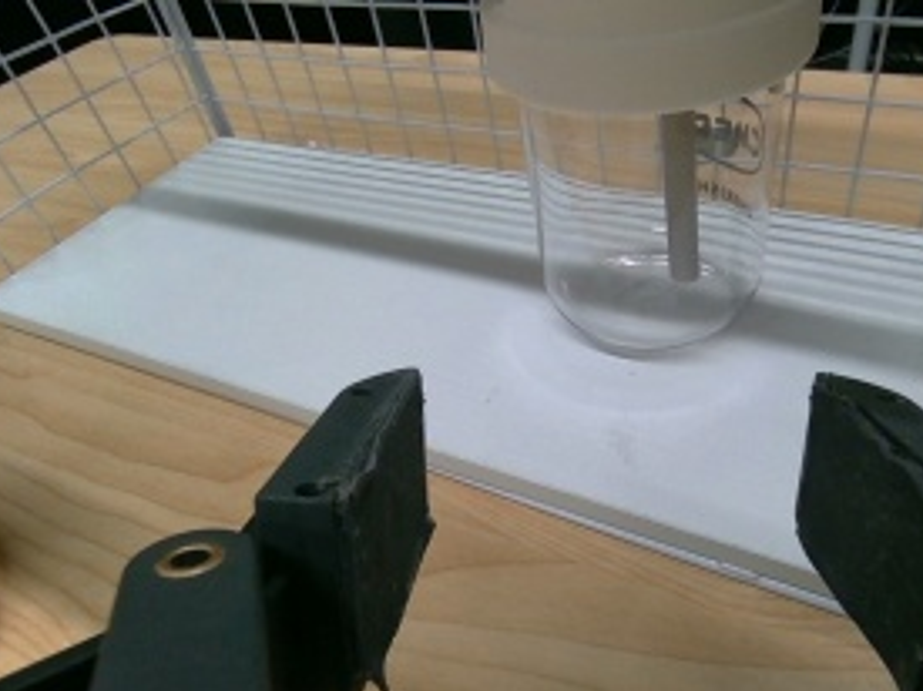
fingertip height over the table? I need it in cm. 9.1 centimetres
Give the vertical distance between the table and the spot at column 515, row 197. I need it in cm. 1.8 centimetres
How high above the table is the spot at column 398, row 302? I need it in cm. 1.7 centimetres
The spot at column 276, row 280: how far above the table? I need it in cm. 1.7 centimetres
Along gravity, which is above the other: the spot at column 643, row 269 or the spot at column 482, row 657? the spot at column 643, row 269
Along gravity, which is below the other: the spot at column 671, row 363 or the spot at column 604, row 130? the spot at column 671, row 363
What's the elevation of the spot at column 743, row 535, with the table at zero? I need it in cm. 1.6 centimetres
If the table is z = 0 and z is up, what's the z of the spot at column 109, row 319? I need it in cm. 1.6 centimetres
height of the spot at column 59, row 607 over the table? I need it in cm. 0.0 centimetres
